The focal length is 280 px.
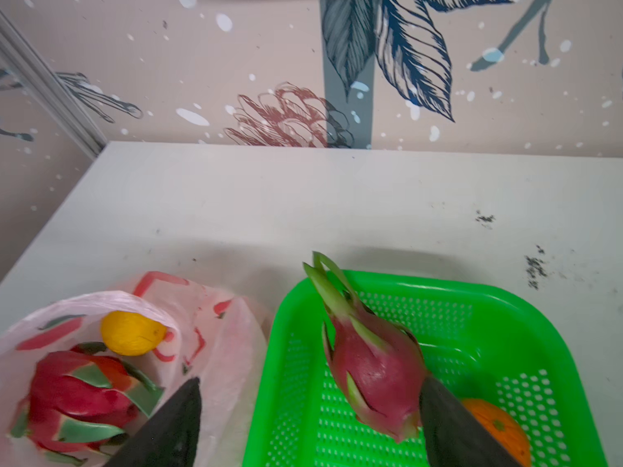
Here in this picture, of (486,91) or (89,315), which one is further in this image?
(486,91)

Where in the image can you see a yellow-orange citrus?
[132,332]

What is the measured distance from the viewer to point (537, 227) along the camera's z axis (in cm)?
41.7

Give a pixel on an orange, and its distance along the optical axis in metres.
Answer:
(504, 431), 0.235 metres

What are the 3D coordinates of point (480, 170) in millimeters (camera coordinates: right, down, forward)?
(296, -103, 486)

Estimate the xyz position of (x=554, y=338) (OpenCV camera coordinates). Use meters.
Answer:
(0.216, 0.087, 0.245)

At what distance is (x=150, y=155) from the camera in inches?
23.64

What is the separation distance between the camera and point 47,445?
0.272 metres

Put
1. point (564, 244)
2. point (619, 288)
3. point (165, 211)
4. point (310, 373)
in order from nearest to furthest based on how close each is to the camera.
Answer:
point (310, 373), point (619, 288), point (564, 244), point (165, 211)

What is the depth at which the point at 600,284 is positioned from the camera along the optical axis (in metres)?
0.363

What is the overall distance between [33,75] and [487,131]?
2.800 feet

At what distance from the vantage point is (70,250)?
0.483m

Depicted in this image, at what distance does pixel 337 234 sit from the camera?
44.7 cm

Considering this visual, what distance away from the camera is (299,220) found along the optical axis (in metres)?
0.469

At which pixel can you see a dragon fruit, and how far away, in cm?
(81, 401), 27.9 cm

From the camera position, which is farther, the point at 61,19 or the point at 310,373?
the point at 61,19

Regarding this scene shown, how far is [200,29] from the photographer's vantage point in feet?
1.465

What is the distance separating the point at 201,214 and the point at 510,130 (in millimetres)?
564

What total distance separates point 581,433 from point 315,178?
43.6 centimetres

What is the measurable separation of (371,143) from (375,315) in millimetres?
361
